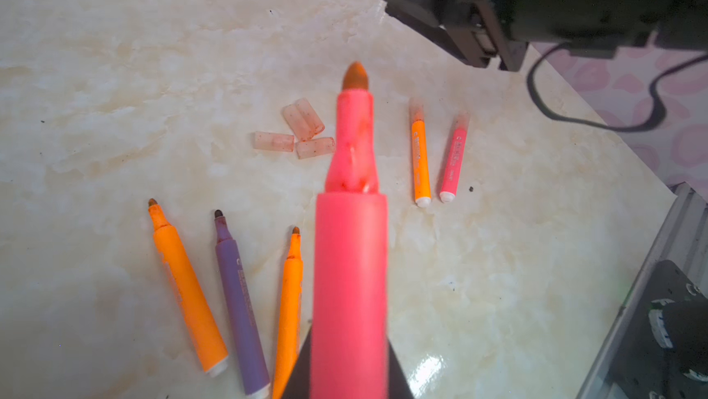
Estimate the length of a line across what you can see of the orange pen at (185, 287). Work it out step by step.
Real span ~ 12.2 cm
Edge pixels: (149, 199), (220, 372)
Span in pixels = sqrt((220 - 149)**2 + (372 - 199)**2) = 187 px
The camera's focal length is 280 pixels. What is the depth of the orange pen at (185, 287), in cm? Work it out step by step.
Depth = focal length * real span / span in pixels = 280 * 12.2 / 187 = 18.3 cm
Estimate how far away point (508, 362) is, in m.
0.240
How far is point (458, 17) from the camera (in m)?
0.139
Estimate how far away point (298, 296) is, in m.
0.202
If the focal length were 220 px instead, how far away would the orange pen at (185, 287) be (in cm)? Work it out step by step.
Depth = focal length * real span / span in pixels = 220 * 12.2 / 187 = 14.4 cm
